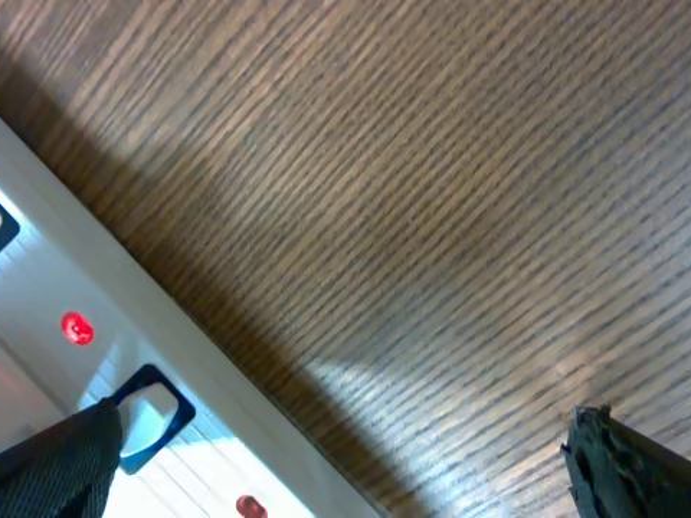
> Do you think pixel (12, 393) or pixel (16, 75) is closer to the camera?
Pixel (12, 393).
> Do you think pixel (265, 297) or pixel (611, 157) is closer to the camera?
Pixel (611, 157).
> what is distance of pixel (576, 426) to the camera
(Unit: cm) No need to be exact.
9 cm.
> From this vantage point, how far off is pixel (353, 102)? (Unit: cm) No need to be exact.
10 cm.
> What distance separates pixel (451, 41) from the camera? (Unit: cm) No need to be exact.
9 cm.
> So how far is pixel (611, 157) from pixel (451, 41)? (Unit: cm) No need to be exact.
4 cm.
